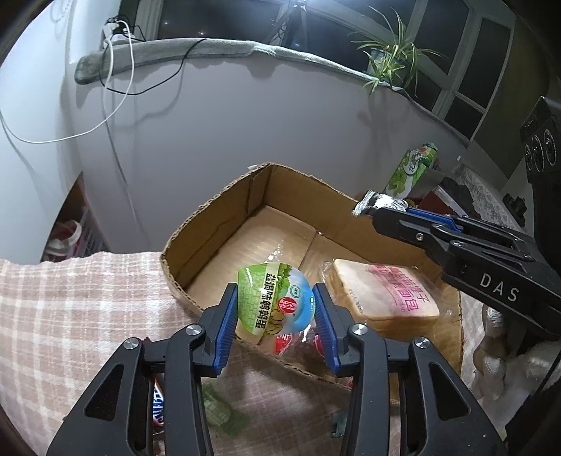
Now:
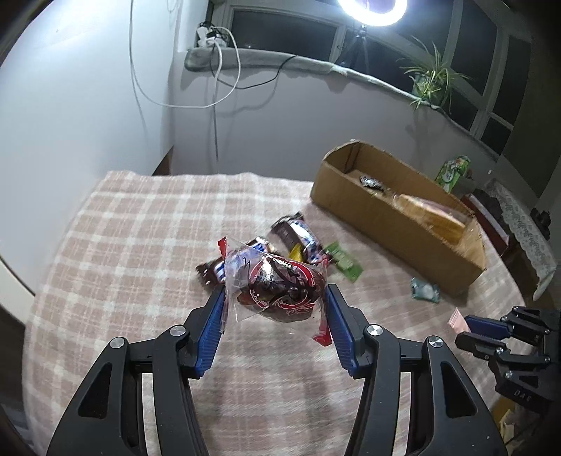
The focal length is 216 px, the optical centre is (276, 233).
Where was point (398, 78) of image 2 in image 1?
[350, 55]
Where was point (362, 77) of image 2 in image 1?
[297, 56]
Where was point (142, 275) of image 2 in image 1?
out of view
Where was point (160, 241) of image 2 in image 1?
[33, 372]
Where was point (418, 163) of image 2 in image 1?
[374, 156]
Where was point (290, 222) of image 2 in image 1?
hidden
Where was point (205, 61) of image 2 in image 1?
[96, 69]
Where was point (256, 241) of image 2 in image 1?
hidden
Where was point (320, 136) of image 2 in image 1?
[245, 137]
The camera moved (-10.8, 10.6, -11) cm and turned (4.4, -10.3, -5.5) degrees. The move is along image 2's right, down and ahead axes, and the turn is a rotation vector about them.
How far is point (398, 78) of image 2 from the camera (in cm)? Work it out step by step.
Same point in image 1: (350, 55)
Lens distortion: too large to triangulate
Depth by eye ≈ 55.9 cm
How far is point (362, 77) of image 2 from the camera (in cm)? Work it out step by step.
Same point in image 1: (297, 56)
Lens distortion: too large to triangulate
Depth by eye ≈ 49.0 cm
